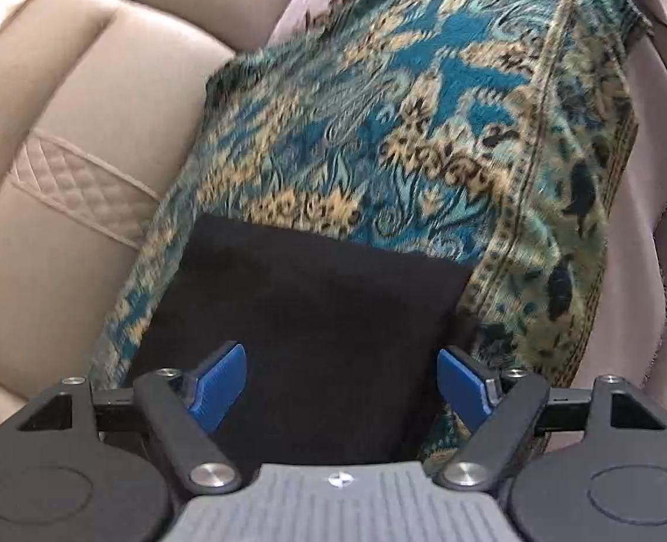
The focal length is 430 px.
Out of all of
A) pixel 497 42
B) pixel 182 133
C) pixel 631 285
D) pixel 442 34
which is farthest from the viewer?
pixel 182 133

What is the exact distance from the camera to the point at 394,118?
236 millimetres

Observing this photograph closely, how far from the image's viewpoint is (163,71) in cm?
57.8

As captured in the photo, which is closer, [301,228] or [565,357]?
[565,357]

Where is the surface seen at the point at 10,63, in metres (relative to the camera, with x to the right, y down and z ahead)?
(-0.525, -0.319, 0.494)

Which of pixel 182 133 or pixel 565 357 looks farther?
pixel 182 133

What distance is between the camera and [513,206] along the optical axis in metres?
0.174

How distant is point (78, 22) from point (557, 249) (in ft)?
2.472

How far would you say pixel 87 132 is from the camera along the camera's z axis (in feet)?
1.746

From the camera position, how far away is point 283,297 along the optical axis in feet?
0.752

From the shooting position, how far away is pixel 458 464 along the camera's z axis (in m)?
0.059

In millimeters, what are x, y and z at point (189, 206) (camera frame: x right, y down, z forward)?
(-142, -62, 408)

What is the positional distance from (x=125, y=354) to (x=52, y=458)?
34.1 cm

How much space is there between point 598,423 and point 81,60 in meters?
0.751

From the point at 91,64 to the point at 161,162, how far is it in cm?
21.3

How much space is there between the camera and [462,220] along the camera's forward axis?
18.3 cm

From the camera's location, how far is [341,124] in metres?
0.268

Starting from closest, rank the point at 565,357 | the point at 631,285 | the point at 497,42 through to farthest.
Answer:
the point at 565,357 < the point at 497,42 < the point at 631,285

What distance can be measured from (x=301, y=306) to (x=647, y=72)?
0.355 meters

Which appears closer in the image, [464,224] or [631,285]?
[464,224]

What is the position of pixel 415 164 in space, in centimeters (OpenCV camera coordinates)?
(4.1, -5.3, 21.0)

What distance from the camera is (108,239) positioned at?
54.9 centimetres

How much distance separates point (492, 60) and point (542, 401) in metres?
0.191
